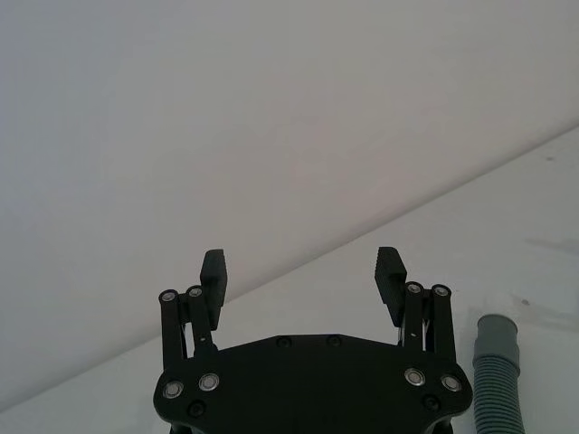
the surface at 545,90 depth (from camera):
51.5 cm
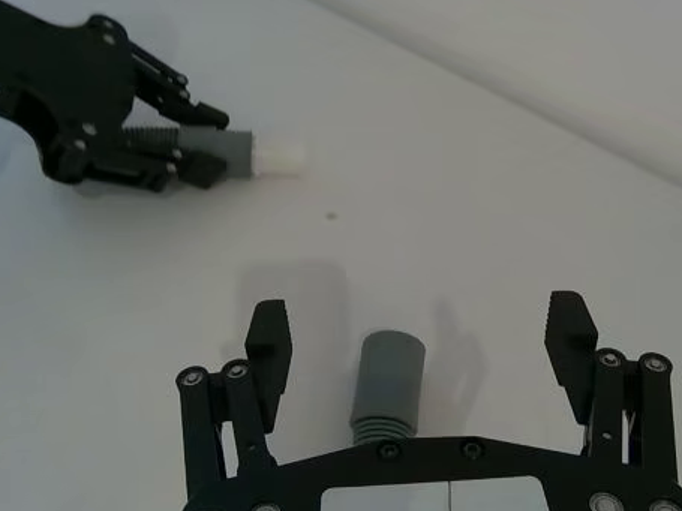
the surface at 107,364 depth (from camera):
27.7 cm
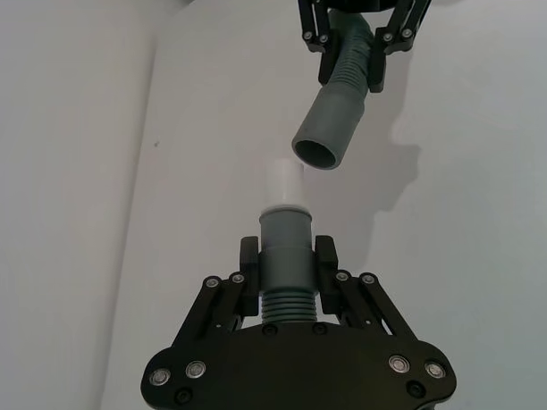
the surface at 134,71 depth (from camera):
63.7 cm
